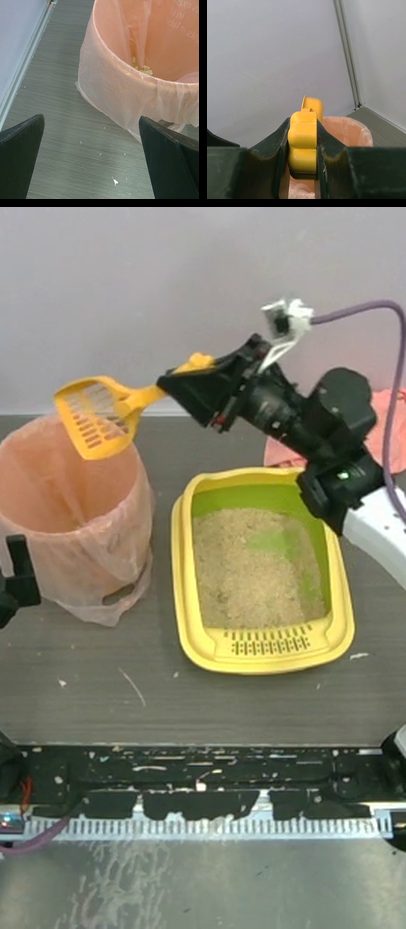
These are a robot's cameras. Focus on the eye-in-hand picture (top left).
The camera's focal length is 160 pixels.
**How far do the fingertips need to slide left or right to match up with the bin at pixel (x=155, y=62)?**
That's 152 millimeters right.

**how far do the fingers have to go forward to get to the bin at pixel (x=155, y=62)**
Looks like 238 millimeters.

